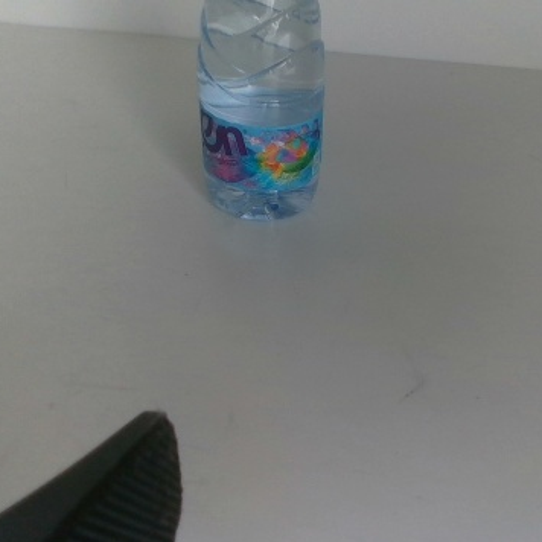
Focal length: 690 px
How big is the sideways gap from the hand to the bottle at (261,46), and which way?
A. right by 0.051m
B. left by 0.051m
B.

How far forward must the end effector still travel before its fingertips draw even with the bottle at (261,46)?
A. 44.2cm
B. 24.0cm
B.

